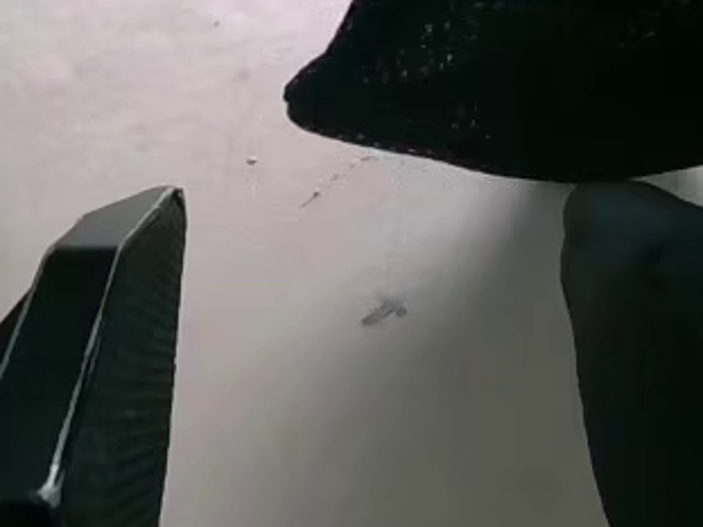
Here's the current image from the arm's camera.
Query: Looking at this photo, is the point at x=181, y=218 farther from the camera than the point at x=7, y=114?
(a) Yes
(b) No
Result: b
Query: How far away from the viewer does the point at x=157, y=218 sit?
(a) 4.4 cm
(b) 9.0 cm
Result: b
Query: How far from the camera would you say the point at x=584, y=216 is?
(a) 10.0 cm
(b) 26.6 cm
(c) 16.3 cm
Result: a
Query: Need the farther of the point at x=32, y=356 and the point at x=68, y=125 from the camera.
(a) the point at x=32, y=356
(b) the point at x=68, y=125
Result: b
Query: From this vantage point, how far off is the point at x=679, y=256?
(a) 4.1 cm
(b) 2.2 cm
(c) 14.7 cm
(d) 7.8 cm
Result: d
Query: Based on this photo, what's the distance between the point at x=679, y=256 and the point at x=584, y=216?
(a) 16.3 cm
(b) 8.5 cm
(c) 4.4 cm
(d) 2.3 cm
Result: d
